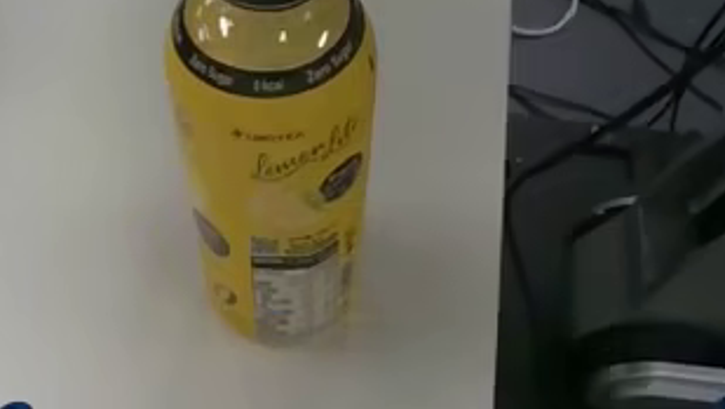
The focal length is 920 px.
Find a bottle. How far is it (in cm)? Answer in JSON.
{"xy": [270, 114], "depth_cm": 25.1}
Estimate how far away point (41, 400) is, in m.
0.363
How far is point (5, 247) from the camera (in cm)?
40.0
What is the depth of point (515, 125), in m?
1.328
